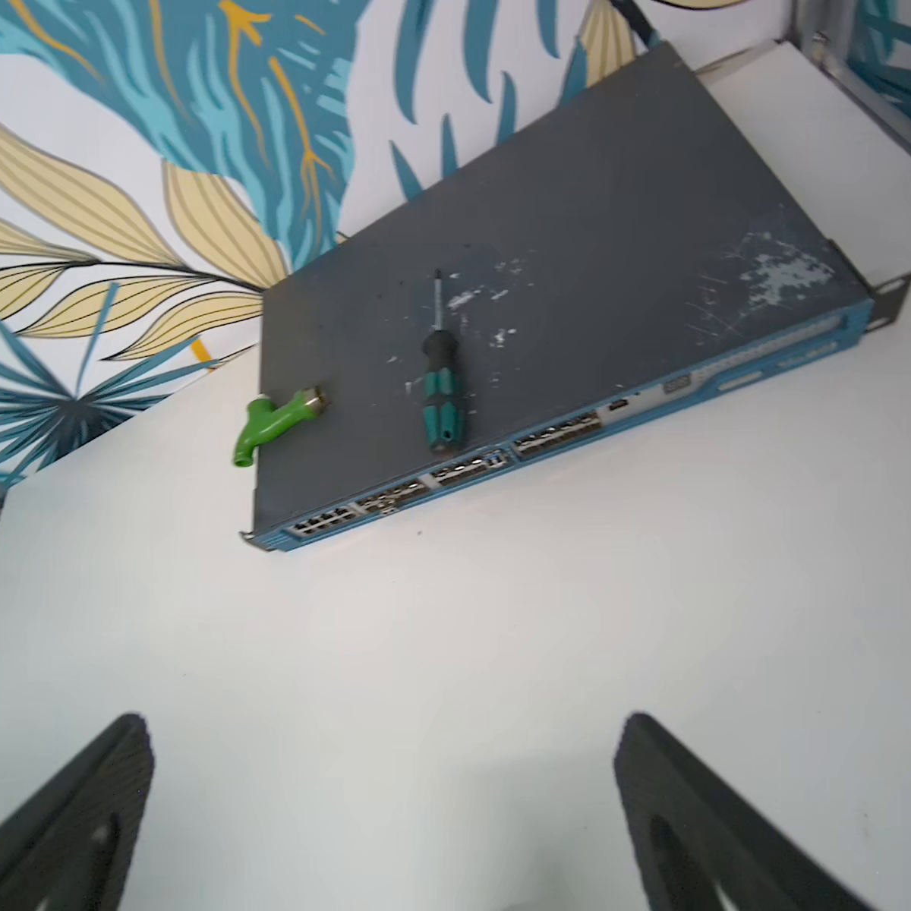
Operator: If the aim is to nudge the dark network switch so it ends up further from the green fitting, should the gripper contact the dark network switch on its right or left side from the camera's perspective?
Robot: left
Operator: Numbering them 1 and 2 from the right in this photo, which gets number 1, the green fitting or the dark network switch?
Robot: the dark network switch
